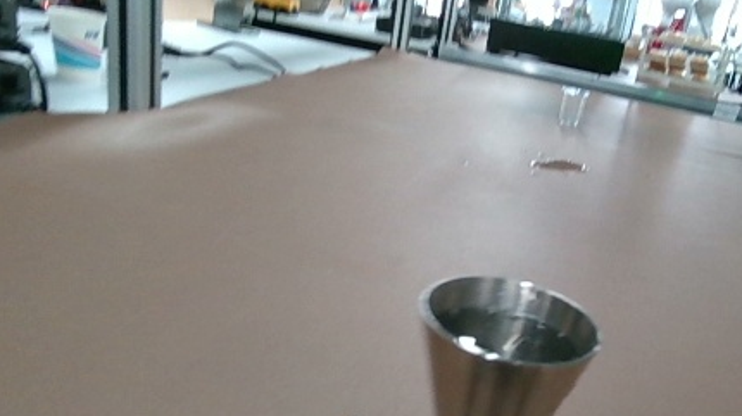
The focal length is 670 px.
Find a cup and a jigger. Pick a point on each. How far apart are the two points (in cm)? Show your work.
Cup: at (76, 26), depth ≈ 86.4 cm
Jigger: at (487, 404), depth ≈ 16.3 cm
Difference across the image ≈ 62.8 cm
Depth difference = 86.4 - 16.3 = 70.1 cm
Total distance = √(difference across the image² + depth difference²) = √(62.8² + 70.1²) = 94.1 cm
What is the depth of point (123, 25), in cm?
66.5
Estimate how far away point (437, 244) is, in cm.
54.6
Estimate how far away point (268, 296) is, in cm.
41.0
